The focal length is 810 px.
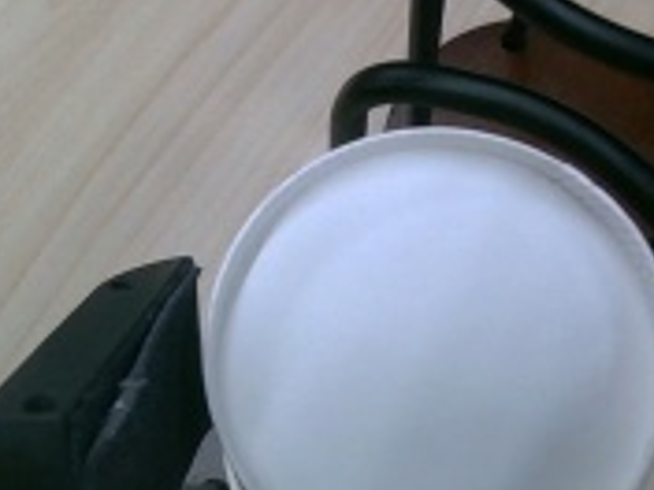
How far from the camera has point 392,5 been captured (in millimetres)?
277

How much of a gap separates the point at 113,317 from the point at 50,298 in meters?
0.171

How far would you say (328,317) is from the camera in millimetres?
82

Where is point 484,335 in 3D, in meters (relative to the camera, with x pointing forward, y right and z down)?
(0.080, 0.016, 0.009)

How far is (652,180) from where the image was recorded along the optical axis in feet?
0.344

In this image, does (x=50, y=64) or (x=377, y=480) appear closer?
(x=377, y=480)

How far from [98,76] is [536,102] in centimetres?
18.9

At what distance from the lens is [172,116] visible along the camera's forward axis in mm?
264

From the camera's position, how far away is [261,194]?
0.253m

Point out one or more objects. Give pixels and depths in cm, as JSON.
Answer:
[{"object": "top cup", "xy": [440, 425], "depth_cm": 8.2}]

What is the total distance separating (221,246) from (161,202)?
24mm

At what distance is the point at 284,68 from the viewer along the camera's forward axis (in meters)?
0.269

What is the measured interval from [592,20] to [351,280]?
66 millimetres

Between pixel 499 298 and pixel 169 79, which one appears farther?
pixel 169 79

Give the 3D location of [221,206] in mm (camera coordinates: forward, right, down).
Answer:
(253, -32, -12)

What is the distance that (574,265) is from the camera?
0.263 ft

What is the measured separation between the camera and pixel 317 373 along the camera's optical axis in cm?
8.1

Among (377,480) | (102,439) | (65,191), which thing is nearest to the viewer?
(102,439)
